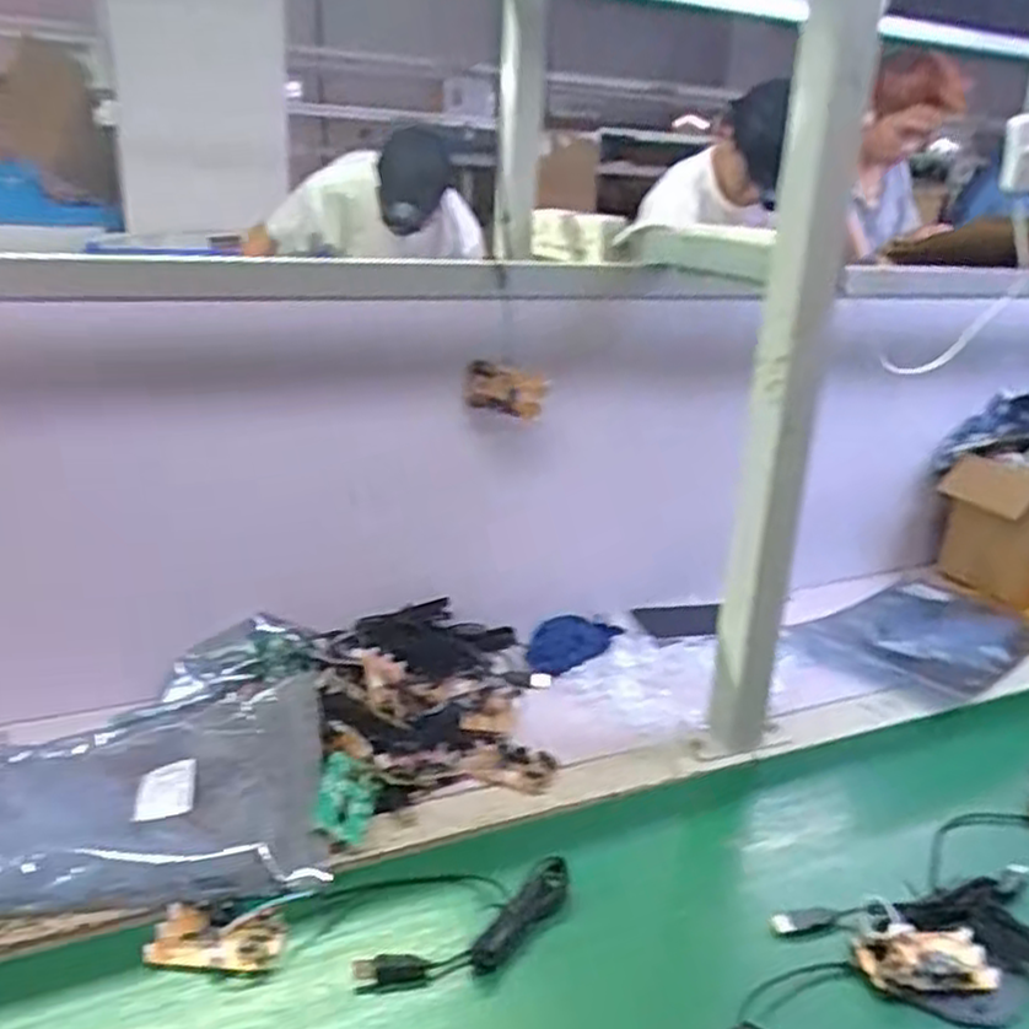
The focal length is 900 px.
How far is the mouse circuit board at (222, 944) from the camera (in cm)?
57.1
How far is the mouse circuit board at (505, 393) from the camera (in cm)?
86.7
